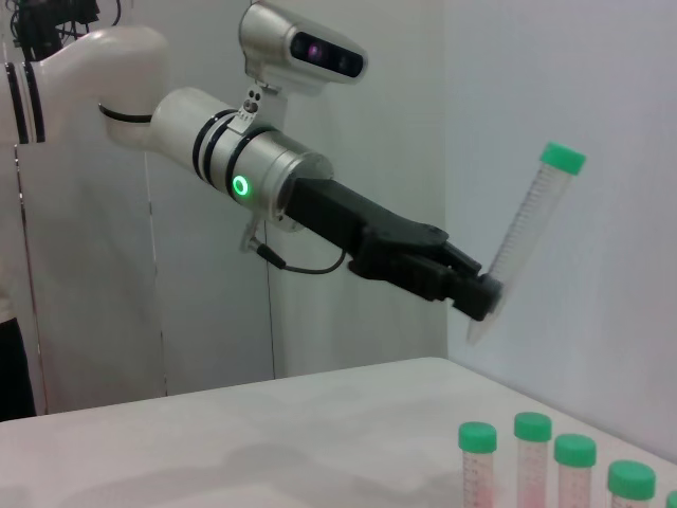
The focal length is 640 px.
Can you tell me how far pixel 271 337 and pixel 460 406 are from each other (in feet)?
4.34

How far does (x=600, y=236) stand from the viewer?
0.67 metres

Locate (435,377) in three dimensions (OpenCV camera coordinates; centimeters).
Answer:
(12.1, 16.4, 86.7)

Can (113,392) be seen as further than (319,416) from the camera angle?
Yes

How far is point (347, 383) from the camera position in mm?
842

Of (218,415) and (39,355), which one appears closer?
(218,415)

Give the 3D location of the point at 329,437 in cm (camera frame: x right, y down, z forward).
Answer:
(-1.7, 18.9, 66.6)

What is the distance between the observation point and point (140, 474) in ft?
1.93

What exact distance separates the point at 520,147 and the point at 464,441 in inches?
19.36

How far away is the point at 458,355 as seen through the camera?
3.065 feet

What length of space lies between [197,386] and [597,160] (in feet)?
5.20

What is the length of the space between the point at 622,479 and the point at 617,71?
0.45 meters

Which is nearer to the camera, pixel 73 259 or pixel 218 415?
pixel 218 415

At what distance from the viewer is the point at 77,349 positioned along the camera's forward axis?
178.2 cm

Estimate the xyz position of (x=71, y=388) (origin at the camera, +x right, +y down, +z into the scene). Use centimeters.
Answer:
(-75.4, 36.6, 177.8)

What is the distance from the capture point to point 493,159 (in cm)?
81.6

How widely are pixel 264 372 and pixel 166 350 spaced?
308mm

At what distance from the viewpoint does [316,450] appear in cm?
63.6

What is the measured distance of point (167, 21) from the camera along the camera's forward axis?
1743mm

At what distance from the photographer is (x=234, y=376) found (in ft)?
6.58

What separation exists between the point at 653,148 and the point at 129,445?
22.95 inches
